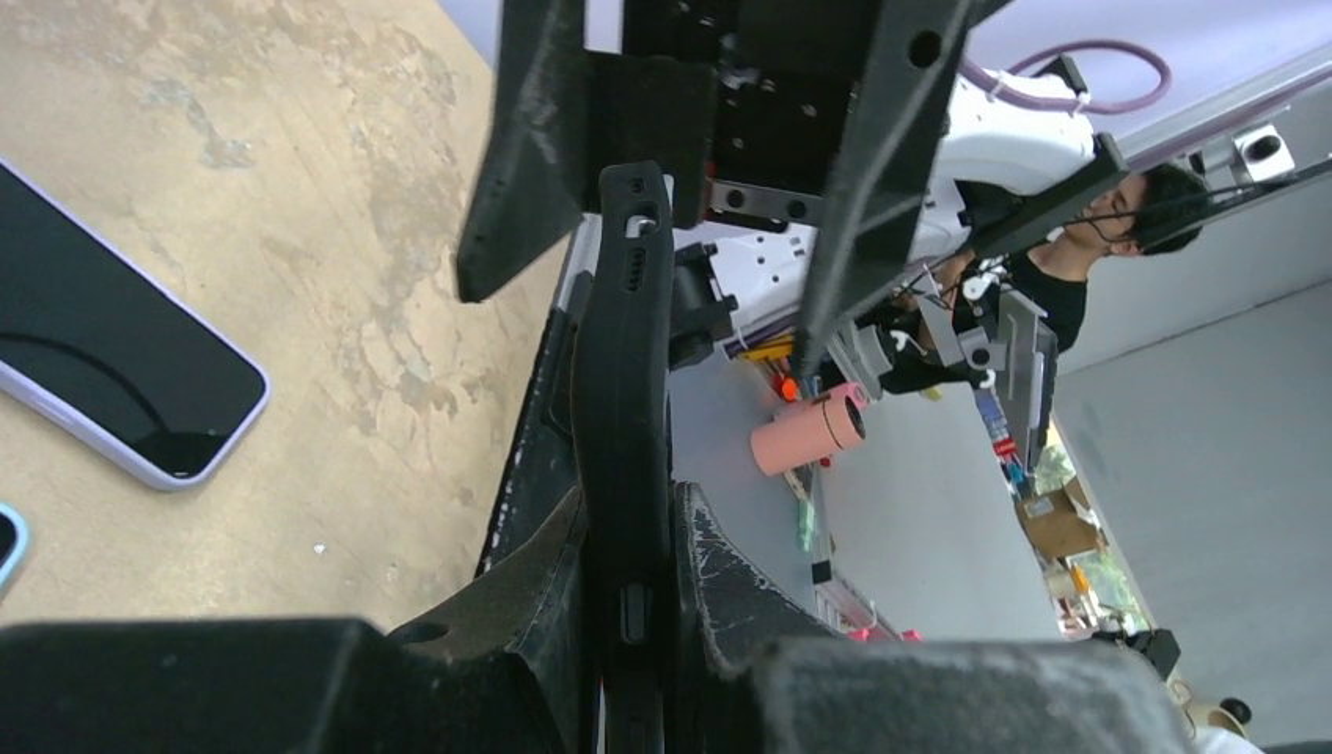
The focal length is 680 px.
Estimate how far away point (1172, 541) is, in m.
2.718
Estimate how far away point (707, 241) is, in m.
0.541
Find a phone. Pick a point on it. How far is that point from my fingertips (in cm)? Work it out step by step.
Where the fingertips would meet: at (640, 498), depth ≈ 14.8 cm
Phone: at (118, 365), depth ≈ 27.9 cm
Ahead = object depth - fingertip depth = 27.9 - 14.8 = 13.1 cm
Right of the fingertips ≈ -22.5 cm
Down from the fingertips ≈ -3.3 cm
Straight-line distance = √(ahead² + right² + down²) = √(13.1² + (-22.5)² + (-3.3)²) = 26.2 cm
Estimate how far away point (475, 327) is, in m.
0.509
